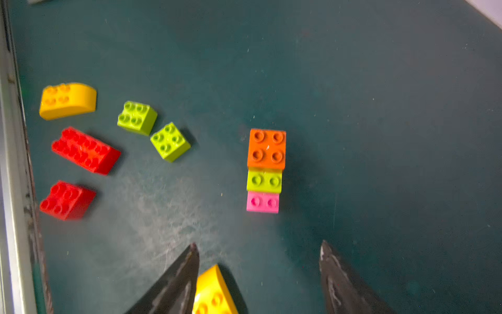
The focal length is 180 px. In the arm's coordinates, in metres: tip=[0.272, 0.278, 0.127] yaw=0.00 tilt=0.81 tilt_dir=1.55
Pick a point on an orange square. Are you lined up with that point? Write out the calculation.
Orange square: pixel (267, 141)
Spot straight below the gripper: (252, 238)
Error right in the picture: about 0.012 m
Error up in the picture: about 0.079 m
Picture right, in the arm's axes = (cos(yaw), sin(yaw)) = (cos(0.00), sin(0.00)) = (1.000, 0.000)
Picture up, in the arm's axes = (-sin(yaw), cos(yaw)) = (0.000, 1.000)
Move = error right * picture right + error up * picture up = 0.012 * (1.000, 0.000) + 0.079 * (0.000, 1.000) = (0.012, 0.079) m
New position = tip + move = (0.272, 0.278) + (0.012, 0.079) = (0.284, 0.357) m
Distance to move = sqrt(0.012^2 + 0.079^2) = 0.080 m
Lined up (within 0.02 m)? 0.080 >= 0.02, so no
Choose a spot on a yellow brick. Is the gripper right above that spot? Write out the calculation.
Yellow brick: pixel (67, 99)
Spot straight below the gripper: (252, 238)
Error right in the picture: about -0.253 m
Error up in the picture: about 0.161 m
Picture right, in the arm's axes = (cos(yaw), sin(yaw)) = (cos(0.00), sin(0.00)) = (1.000, 0.000)
Picture up, in the arm's axes = (-sin(yaw), cos(yaw)) = (0.000, 1.000)
Move = error right * picture right + error up * picture up = -0.253 * (1.000, 0.000) + 0.161 * (0.000, 1.000) = (-0.253, 0.161) m
New position = tip + move = (0.272, 0.278) + (-0.253, 0.161) = (0.019, 0.439) m
Distance to move = sqrt((-0.253)^2 + 0.161^2) = 0.300 m
Lined up (within 0.02 m)? 0.300 >= 0.02, so no
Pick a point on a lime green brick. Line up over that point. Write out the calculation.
Lime green brick: pixel (138, 116)
Spot straight below the gripper: (252, 238)
Error right in the picture: about -0.151 m
Error up in the picture: about 0.138 m
Picture right, in the arm's axes = (cos(yaw), sin(yaw)) = (cos(0.00), sin(0.00)) = (1.000, 0.000)
Picture up, in the arm's axes = (-sin(yaw), cos(yaw)) = (0.000, 1.000)
Move = error right * picture right + error up * picture up = -0.151 * (1.000, 0.000) + 0.138 * (0.000, 1.000) = (-0.151, 0.138) m
New position = tip + move = (0.272, 0.278) + (-0.151, 0.138) = (0.121, 0.416) m
Distance to move = sqrt((-0.151)^2 + 0.138^2) = 0.205 m
Lined up already (within 0.02 m)? 0.205 >= 0.02, so no
